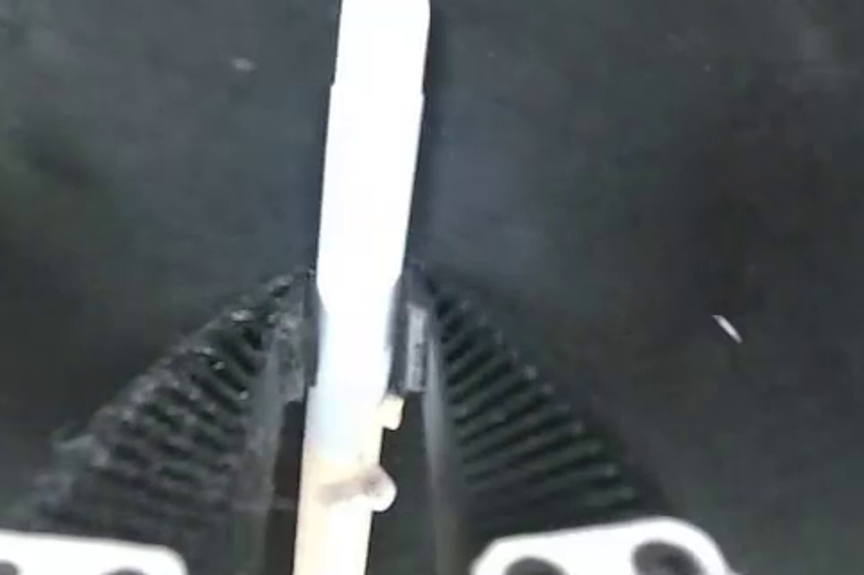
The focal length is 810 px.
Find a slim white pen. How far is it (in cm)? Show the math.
Position in the image: (370, 167)
Edge pixels: (316, 297), (397, 303)
Size in pixels = sqrt((397 - 316)^2 + (303 - 297)^2) = 81 px
Actual size: about 1.3 cm
Distance from the camera = focal length * actual size / size in pixels = 810 * 1.3 / 81 = 13.0 cm
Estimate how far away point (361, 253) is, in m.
0.125
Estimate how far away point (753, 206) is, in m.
0.125
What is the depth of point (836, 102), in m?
0.119
